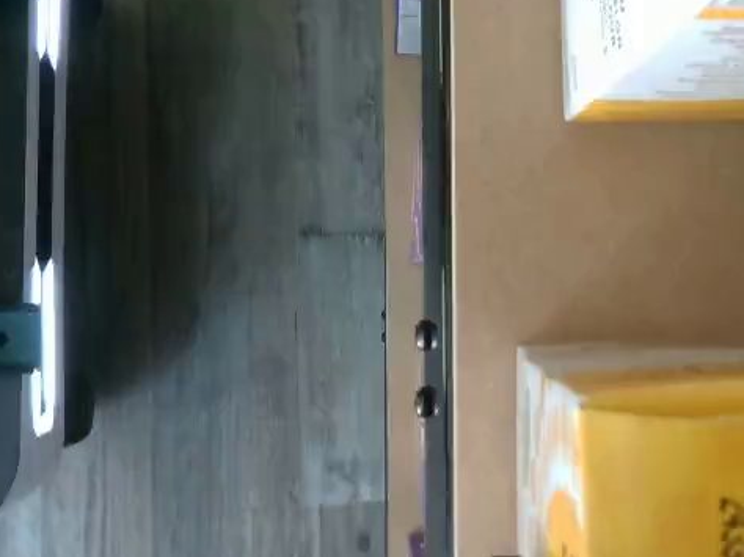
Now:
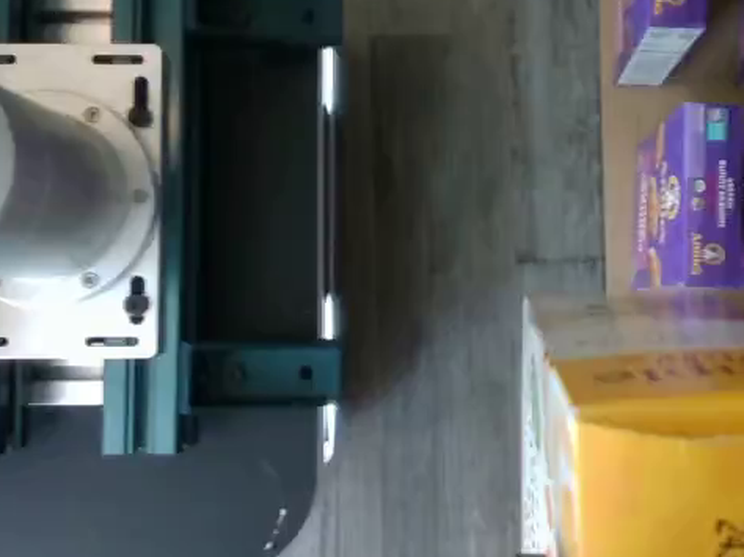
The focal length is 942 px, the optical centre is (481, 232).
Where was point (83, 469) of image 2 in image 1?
out of view
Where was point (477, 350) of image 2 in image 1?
[258, 326]
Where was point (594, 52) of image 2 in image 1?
[382, 23]
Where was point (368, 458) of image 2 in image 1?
[138, 440]
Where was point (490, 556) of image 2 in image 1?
[267, 536]
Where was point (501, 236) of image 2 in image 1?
[285, 208]
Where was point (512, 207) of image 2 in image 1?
[297, 179]
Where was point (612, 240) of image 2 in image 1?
[392, 212]
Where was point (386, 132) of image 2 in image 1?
[163, 99]
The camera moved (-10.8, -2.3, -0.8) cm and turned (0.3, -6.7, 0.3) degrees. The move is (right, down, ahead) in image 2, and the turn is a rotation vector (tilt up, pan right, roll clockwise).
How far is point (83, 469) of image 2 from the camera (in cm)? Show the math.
Match in image 1: out of view, so can't triangulate
Depth ≈ 63.1 cm
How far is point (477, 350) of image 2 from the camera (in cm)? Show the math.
Match in image 1: (258, 326)
Lens distortion: small
With the camera's turn undone = (258, 326) rotated by (-0.3, 6.7, -0.3) degrees = (372, 330)
Parallax in x = 372 − 477 = -105 px
Pixels from centre = 372 − 481 = -109 px
Depth = (focal length × move right − pixels from centre × move ahead) ÷ parallax = (942 × (-10.8) − (-109) × (-0.8)) ÷ (-105) = (-10173.6 − 87.2) ÷ (-105) = -10260.8 ÷ (-105) = 97.7 cm
